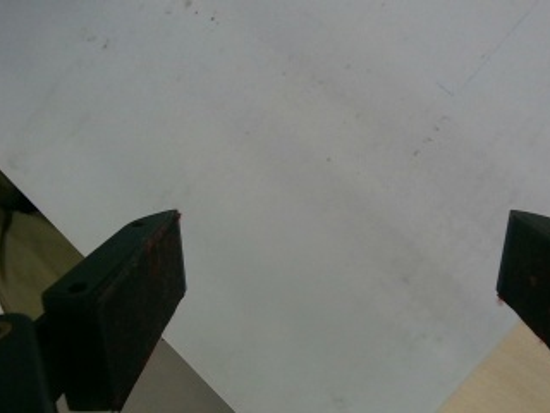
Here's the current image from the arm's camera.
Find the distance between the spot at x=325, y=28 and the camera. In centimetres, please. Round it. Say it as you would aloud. Twenty-six centimetres
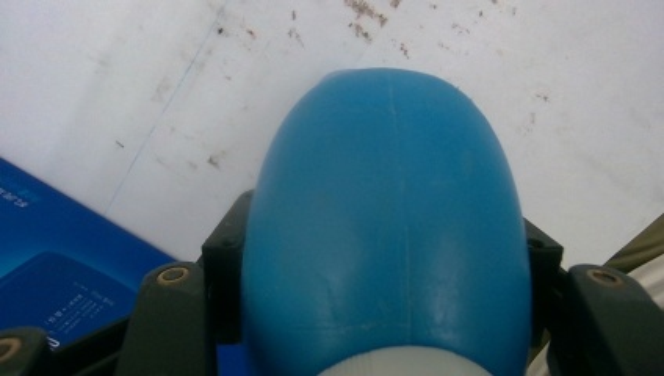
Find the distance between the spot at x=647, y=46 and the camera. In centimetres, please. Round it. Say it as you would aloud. Twenty centimetres
